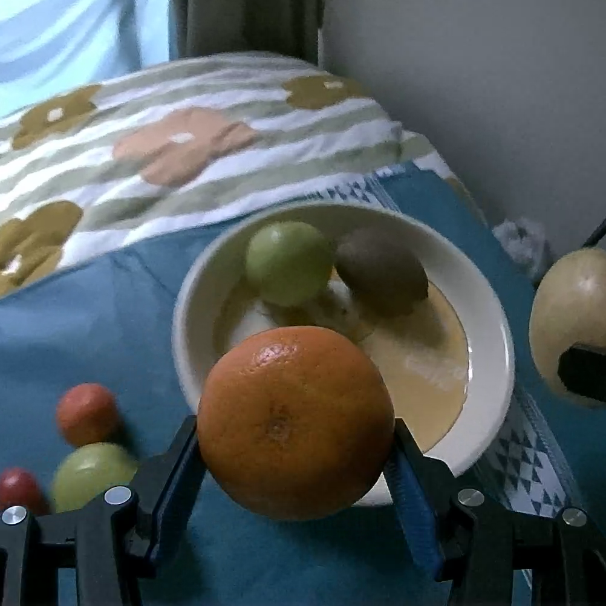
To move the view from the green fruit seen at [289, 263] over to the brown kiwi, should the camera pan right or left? right
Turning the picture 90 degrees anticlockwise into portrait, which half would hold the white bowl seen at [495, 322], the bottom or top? top
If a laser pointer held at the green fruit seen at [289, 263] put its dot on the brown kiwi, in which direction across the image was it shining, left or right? right
